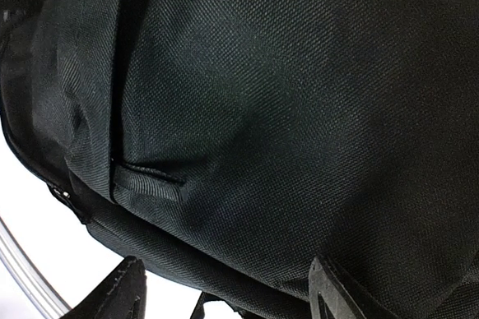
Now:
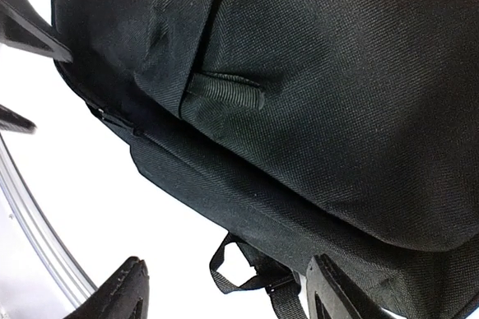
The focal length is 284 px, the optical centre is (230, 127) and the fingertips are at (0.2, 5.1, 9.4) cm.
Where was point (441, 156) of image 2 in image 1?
[399, 227]
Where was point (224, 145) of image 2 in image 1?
[163, 228]
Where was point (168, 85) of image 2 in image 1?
[95, 176]
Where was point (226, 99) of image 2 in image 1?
[150, 192]
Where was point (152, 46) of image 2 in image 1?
[76, 129]
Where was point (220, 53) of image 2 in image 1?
[133, 143]
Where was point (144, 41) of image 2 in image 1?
[67, 124]
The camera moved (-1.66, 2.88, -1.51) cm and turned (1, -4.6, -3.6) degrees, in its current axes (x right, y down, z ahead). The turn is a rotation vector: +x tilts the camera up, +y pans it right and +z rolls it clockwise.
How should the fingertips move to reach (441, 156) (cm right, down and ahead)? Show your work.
Same point in image 1: (399, 227)
Lens distortion: too large to triangulate
Estimated depth ≈ 8.8 cm
Right of the camera ≈ 8.2 cm
Down from the camera ≈ 1.1 cm
From the fingertips = (right, down, depth) - fingertips = (8.2, 1.1, 8.8) - (0.2, 5.1, 9.4) = (8.0, -4.0, -0.6) cm
Would the fingertips close on that exact spot? no
